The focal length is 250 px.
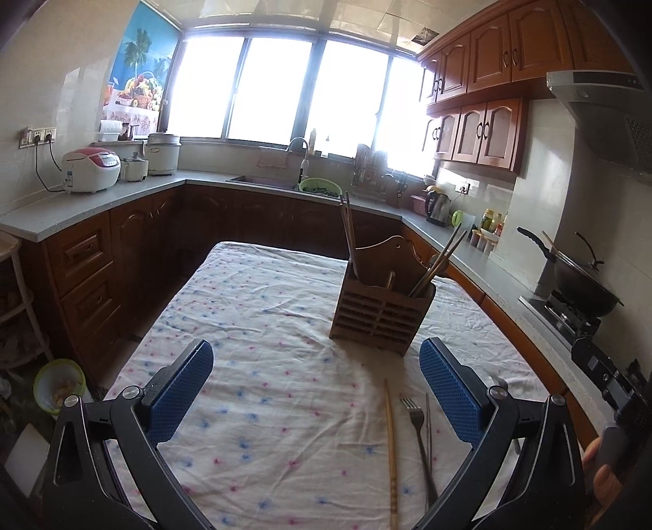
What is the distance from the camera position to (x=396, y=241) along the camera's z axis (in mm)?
407

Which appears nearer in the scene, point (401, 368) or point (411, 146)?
point (401, 368)

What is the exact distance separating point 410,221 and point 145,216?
4.935 ft

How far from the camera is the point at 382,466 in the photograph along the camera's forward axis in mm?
213

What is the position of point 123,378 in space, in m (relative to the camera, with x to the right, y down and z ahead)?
(-0.250, 0.146, 0.237)

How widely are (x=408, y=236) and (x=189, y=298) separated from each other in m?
1.28

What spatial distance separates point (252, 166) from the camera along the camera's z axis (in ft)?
6.25

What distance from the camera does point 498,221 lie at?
46.85 inches

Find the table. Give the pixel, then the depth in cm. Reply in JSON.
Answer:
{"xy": [261, 326], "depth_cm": 41.1}

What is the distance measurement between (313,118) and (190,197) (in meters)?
1.26

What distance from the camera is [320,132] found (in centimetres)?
187.6

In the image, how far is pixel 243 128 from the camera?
1.96 meters

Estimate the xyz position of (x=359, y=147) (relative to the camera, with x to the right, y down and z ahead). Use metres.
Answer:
(0.359, -0.938, 1.789)

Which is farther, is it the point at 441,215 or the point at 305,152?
the point at 305,152

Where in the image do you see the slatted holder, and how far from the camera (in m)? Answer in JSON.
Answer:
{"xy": [381, 314], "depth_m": 0.387}

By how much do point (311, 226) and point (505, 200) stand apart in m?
1.26

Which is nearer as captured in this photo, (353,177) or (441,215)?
(441,215)

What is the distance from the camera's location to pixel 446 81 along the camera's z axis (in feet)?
3.97

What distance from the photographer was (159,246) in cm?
128.6
